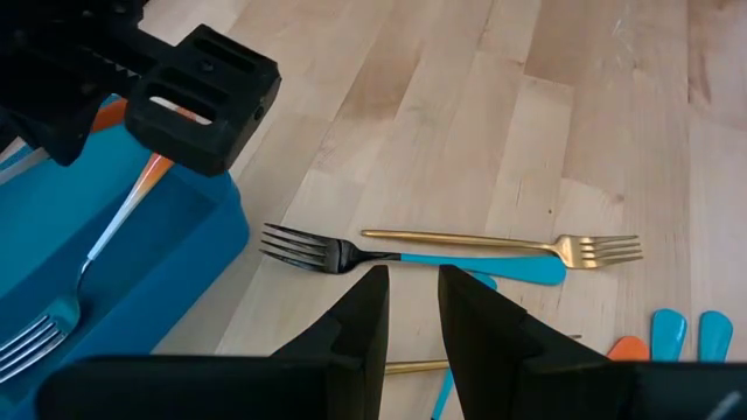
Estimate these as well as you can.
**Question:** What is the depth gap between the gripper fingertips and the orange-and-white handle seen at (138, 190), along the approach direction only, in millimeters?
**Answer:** Approx. 124 millimeters.

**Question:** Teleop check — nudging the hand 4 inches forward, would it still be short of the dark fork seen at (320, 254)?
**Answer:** Yes.

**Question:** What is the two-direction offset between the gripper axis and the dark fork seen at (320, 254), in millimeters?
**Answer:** Left: 49 millimeters, down: 60 millimeters.

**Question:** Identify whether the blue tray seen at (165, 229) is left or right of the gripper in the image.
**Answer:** Left.

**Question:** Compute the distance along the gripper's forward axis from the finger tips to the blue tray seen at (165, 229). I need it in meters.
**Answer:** Approx. 0.154 meters.

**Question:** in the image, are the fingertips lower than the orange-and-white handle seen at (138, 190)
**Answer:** Yes.

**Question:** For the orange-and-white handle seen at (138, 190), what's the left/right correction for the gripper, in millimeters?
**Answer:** Left: 157 millimeters.

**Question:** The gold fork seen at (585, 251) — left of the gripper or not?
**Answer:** No.

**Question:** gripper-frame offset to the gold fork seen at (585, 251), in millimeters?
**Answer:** Right: 135 millimeters, down: 59 millimeters, forward: 141 millimeters.

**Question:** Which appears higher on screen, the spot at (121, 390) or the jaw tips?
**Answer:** The jaw tips.

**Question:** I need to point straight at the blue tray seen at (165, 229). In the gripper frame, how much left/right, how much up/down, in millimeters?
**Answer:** Left: 164 millimeters, down: 48 millimeters.

